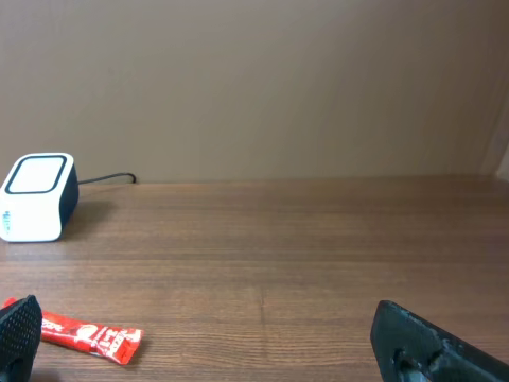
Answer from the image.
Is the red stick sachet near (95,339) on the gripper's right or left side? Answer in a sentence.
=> The red stick sachet near (95,339) lies to the gripper's left.
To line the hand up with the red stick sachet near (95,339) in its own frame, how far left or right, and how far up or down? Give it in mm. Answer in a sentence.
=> The gripper should go 98 millimetres to the left and 173 millimetres down.
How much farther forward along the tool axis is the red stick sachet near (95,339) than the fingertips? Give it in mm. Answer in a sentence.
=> To be level with the red stick sachet near (95,339), the gripper must still advance 146 millimetres.
